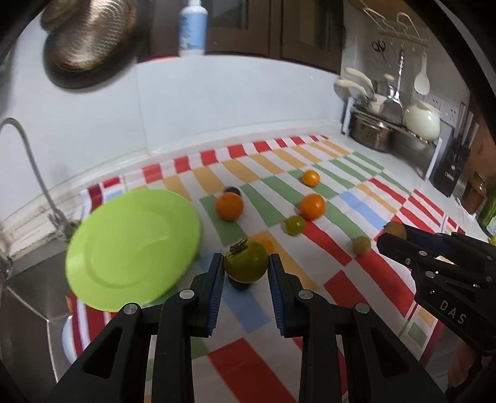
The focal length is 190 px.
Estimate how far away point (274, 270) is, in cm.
10.1
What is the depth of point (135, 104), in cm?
28.8
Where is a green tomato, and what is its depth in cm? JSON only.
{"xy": [246, 261], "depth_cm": 11.1}
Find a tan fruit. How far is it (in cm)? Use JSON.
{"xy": [361, 245], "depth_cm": 22.1}
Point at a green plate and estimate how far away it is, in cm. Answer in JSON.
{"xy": [133, 248], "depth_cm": 22.9}
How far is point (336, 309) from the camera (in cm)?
6.7
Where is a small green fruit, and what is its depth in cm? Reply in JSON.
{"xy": [295, 225], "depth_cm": 25.0}
